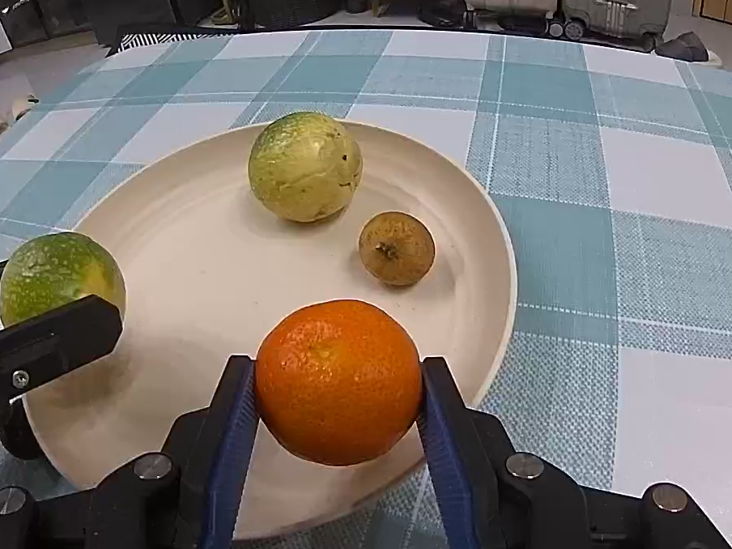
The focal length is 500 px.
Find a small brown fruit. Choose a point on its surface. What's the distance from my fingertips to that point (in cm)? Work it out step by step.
Where the fingertips would meet: pixel (340, 389), depth ≈ 12.9 cm
Small brown fruit: pixel (395, 245), depth ≈ 17.8 cm
Forward = object depth − fingertip depth = 17.8 − 12.9 = 4.9 cm
Right of the fingertips ≈ 2.0 cm
Down from the fingertips ≈ -3.9 cm
Distance = √(forward² + right² + down²) = √(4.9² + 2.0² + (-3.9)²) = 6.6 cm
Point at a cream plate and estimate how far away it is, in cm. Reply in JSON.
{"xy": [211, 267], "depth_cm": 22.0}
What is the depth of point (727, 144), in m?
0.23
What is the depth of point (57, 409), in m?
0.16
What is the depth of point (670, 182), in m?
0.21
